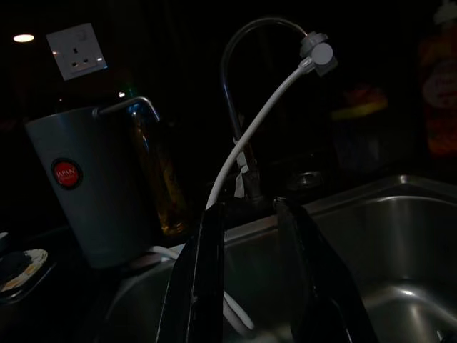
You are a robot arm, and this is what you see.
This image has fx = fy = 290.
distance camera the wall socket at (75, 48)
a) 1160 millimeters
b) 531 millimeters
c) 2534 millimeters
b) 531 millimeters
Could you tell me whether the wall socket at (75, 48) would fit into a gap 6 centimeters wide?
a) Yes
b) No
b) No
